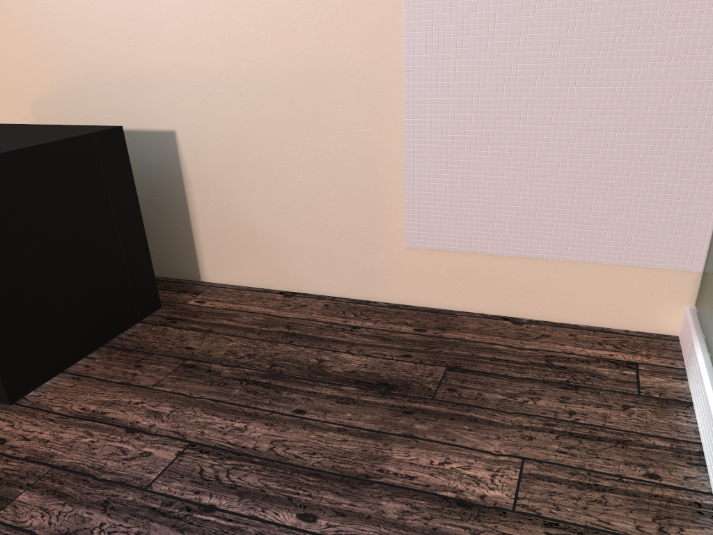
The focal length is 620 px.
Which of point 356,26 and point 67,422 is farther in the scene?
point 356,26

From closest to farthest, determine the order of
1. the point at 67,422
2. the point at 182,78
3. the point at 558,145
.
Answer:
the point at 67,422
the point at 558,145
the point at 182,78

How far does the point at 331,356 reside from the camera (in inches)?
87.5

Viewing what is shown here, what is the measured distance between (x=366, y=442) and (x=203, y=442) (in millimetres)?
473

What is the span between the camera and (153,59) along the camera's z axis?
2.52 metres

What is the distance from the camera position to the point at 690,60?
6.18 feet

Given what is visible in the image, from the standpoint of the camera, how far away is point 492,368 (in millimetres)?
2108

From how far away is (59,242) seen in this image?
6.89ft

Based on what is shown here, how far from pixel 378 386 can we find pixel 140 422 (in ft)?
2.47

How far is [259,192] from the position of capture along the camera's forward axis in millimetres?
2607

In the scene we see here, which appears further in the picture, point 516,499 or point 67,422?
point 67,422

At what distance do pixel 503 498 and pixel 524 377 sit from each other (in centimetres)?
58

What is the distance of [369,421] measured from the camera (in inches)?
73.0

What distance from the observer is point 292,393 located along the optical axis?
2010mm

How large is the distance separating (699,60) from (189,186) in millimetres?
1983

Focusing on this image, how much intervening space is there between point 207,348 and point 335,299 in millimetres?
622

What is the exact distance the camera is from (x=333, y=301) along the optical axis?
266 cm

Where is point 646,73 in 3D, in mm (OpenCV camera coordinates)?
(911, -686, 1937)

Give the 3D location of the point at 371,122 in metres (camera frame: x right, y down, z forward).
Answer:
(0.06, -0.64, 2.31)

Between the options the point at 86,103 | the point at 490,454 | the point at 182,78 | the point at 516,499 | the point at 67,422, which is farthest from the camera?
the point at 86,103

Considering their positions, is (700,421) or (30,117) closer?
(700,421)

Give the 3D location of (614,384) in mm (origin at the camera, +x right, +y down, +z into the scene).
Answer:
(832, 296, 1989)

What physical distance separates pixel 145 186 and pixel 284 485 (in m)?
1.72
